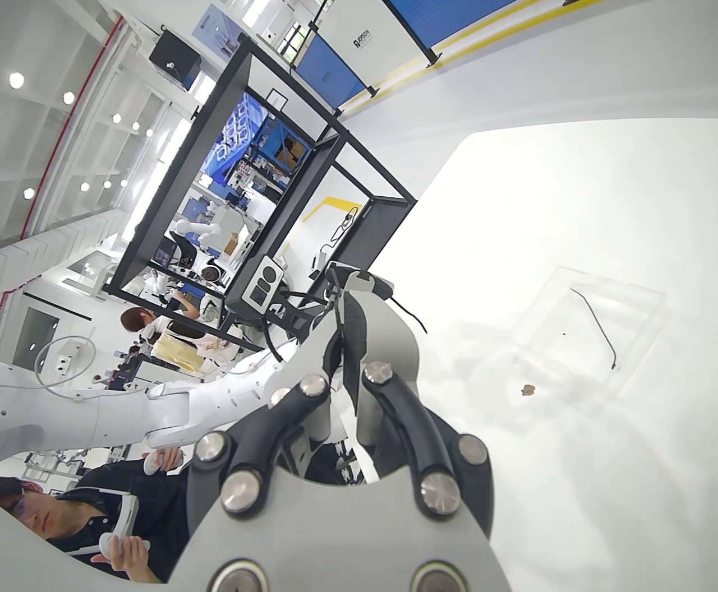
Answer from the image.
### Quick one: point (427,421) or point (377,564), which is farther out from the camera? Tell me briefly.
Point (427,421), I'd say.

### What's the camera depth reading for point (539,358)? Tell me briefly.
Estimated at 0.287 meters.

### Estimate depth: point (130,170). Tell me briefly.
Depth: 4.481 meters.

### Can you tell me which is farther away, point (455,314) or point (625,379)? Answer in a sentence.
Point (455,314) is the farther one.

### How far is point (427,421) located from point (377,564)? Tell me briefly.
0.031 meters or so.

### Find the distance between point (110,322) and the camera. Answer in a sentence.
It's 4.168 meters away.

